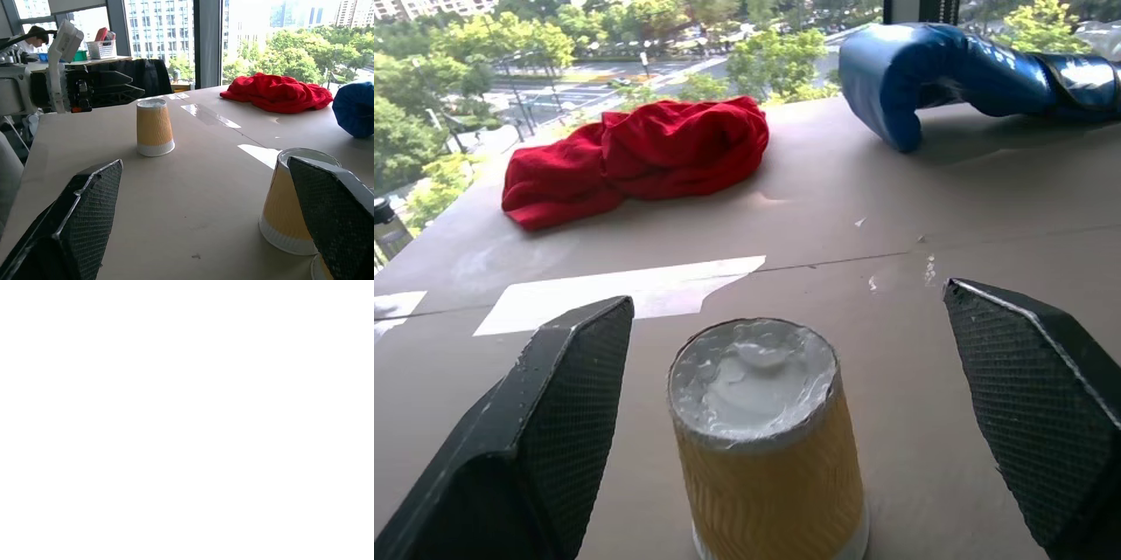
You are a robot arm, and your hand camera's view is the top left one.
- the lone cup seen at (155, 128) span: 0.10 m
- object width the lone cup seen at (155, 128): 0.06 m
